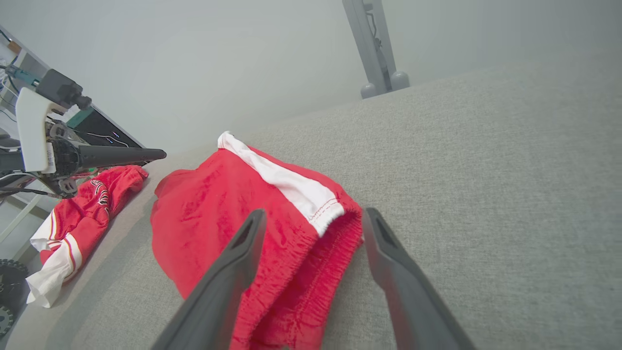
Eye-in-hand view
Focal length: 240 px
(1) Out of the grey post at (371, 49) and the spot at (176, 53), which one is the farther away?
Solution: spot at (176, 53)
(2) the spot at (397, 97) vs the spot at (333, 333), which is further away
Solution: spot at (397, 97)
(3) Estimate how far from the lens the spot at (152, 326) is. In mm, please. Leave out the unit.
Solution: 224
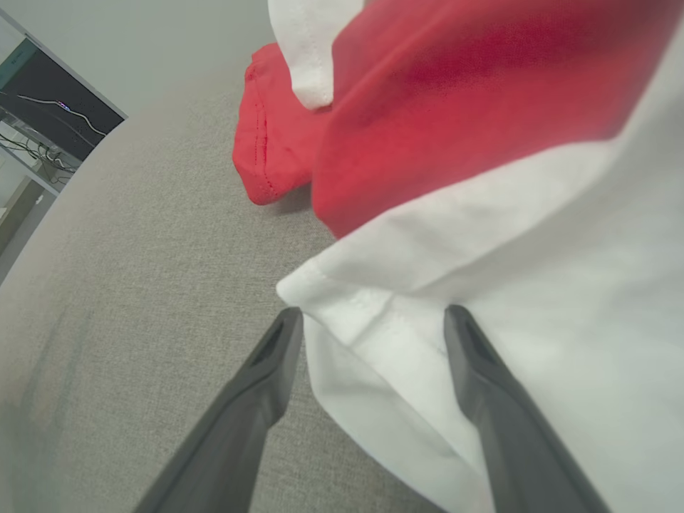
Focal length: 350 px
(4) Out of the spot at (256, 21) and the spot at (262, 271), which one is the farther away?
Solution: spot at (256, 21)
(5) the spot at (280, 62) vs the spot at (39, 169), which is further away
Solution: spot at (39, 169)
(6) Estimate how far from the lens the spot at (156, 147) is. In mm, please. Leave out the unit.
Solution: 353
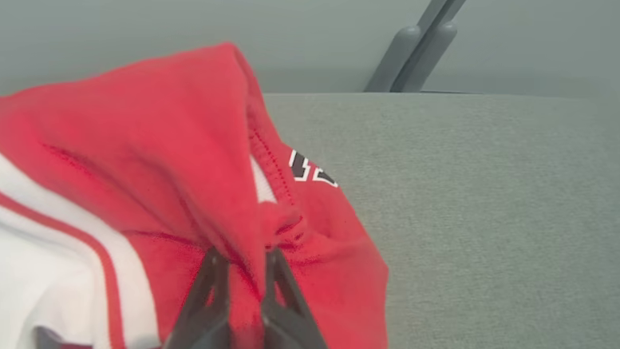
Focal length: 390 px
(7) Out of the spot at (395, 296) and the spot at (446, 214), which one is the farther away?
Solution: spot at (446, 214)
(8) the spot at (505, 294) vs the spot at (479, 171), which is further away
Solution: spot at (479, 171)
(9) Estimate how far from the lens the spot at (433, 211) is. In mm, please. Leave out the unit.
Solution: 357
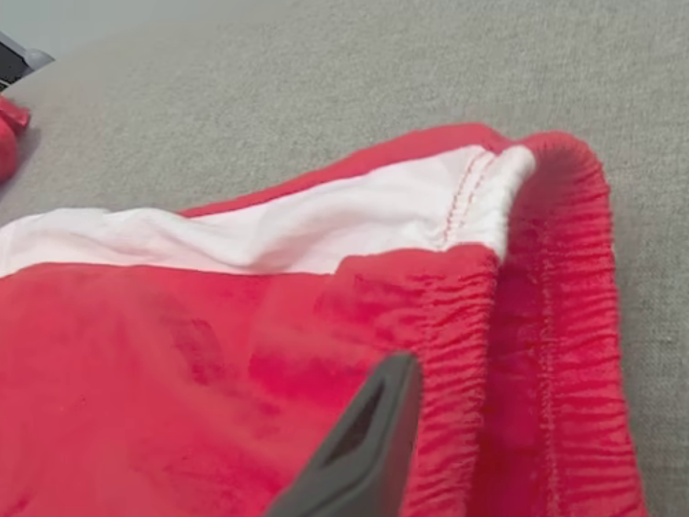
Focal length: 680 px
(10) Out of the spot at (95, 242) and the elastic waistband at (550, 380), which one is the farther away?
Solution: spot at (95, 242)
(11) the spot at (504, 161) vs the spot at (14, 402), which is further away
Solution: spot at (14, 402)
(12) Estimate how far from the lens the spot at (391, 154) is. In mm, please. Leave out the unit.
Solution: 176
